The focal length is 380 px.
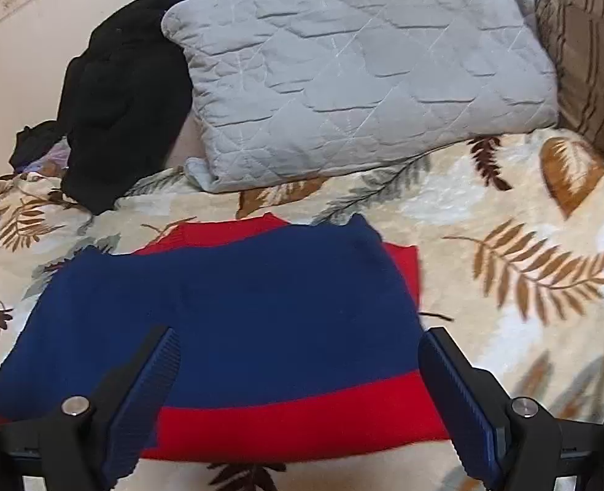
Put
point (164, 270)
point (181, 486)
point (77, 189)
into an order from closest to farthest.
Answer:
point (181, 486) < point (164, 270) < point (77, 189)

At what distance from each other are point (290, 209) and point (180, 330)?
0.216 meters

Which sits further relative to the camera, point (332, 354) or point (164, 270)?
point (164, 270)

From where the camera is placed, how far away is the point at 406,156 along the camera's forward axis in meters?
0.481

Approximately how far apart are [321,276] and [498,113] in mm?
359

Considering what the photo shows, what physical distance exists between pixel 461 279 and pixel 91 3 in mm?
1029

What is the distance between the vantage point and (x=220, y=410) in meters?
0.241

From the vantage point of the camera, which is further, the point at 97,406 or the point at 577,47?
the point at 577,47

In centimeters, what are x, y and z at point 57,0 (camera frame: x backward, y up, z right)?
(-69.5, 65.0, -66.1)

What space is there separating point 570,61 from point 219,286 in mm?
585

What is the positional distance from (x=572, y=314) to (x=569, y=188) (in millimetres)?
178

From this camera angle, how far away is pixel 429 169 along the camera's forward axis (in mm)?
462

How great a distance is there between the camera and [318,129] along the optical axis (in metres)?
0.460

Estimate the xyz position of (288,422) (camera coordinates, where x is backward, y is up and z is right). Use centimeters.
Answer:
(-22.8, -11.6, -0.9)

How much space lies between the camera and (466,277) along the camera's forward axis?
327 millimetres

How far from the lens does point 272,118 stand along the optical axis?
1.519ft

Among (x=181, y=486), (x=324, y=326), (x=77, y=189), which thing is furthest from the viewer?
(x=77, y=189)

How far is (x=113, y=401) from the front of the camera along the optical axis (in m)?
0.076

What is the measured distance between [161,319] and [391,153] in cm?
34.6

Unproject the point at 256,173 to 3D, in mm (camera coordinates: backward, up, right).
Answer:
(-483, 93, -59)

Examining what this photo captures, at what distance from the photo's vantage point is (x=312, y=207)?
46.2cm

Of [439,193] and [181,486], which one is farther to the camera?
[439,193]

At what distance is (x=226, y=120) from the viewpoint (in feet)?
1.540
